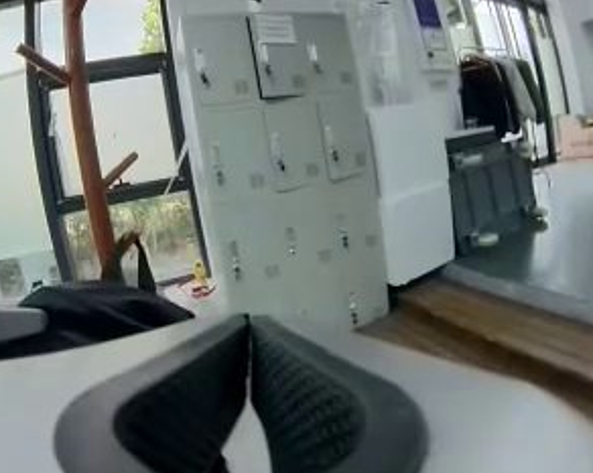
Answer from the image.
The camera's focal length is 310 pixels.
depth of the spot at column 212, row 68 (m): 1.17
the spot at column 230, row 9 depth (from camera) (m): 1.53
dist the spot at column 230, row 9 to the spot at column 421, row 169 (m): 1.54
